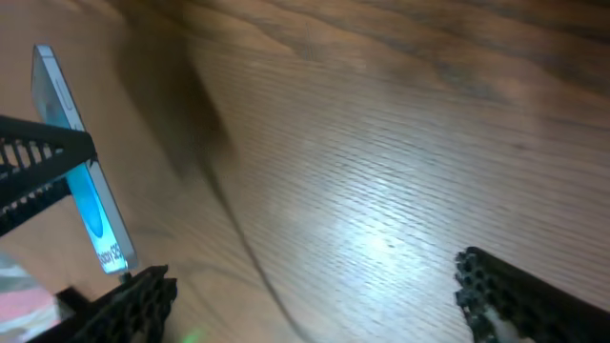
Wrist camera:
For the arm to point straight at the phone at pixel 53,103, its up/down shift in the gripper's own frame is 3 cm up.
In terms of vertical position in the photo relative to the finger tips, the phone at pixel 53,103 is further up.
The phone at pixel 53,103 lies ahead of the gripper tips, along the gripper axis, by 11 cm.
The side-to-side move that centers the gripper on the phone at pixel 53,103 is 15 cm to the left.
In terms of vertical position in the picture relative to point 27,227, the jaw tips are further down.
